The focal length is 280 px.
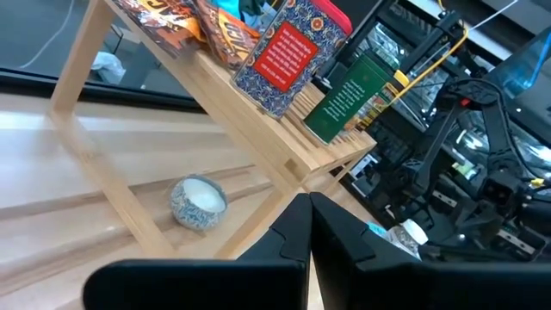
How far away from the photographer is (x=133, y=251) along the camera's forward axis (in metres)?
0.243

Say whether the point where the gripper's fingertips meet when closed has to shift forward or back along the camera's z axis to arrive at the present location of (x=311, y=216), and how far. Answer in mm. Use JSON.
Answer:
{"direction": "back", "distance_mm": 25}

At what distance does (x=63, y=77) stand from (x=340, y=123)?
0.282 m

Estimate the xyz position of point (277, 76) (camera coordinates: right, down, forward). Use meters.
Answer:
(0.000, -0.057, 0.194)

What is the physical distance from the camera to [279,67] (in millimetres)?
193

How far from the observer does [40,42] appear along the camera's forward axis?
169.4 cm

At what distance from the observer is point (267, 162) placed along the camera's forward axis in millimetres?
188

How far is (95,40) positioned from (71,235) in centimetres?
18.4

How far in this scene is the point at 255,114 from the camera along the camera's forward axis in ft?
0.617

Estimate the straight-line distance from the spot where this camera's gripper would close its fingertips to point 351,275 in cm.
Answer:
5.1

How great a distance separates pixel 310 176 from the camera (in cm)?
18.5

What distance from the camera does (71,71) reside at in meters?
0.278

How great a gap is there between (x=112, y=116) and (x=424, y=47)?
1211mm

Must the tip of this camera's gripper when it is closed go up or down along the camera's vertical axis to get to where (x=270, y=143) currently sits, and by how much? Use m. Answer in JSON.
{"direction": "up", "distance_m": 0.029}

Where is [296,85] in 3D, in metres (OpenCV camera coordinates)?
(0.013, -0.051, 0.197)

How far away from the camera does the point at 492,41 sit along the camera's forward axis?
3.297 m

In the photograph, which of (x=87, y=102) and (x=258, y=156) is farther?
(x=87, y=102)

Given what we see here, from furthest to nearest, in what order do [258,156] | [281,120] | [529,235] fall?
[529,235] > [281,120] > [258,156]

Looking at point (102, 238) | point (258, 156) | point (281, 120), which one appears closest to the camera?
point (258, 156)

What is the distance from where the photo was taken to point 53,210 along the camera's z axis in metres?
0.228

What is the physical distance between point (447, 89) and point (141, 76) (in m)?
1.805

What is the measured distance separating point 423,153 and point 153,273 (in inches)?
29.83

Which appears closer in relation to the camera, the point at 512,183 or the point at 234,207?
the point at 234,207

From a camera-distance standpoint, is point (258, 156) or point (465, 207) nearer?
point (258, 156)

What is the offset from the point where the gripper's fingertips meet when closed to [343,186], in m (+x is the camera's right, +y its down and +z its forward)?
(0.157, 0.052, 0.599)

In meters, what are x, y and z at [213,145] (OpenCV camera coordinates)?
(-0.109, -0.021, 0.474)
